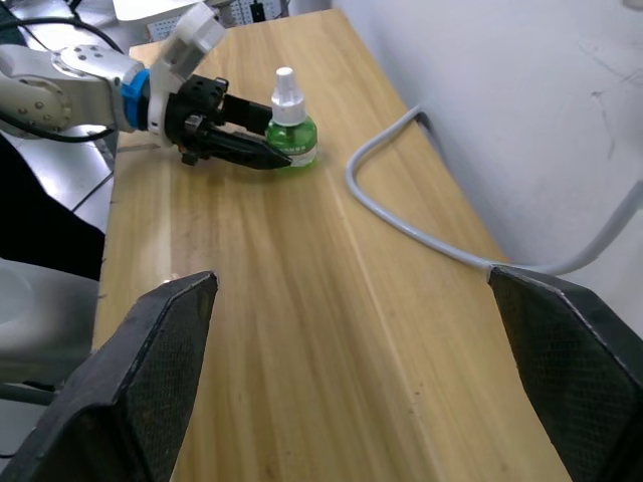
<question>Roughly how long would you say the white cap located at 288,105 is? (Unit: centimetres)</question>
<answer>4.5</answer>
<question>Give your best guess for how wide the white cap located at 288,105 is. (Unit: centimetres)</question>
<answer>2.6</answer>
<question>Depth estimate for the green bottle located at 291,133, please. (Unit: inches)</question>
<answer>12.6</answer>
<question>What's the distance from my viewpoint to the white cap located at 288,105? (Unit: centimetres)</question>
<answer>31.1</answer>
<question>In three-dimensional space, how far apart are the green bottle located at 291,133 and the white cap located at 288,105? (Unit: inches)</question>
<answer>0.9</answer>
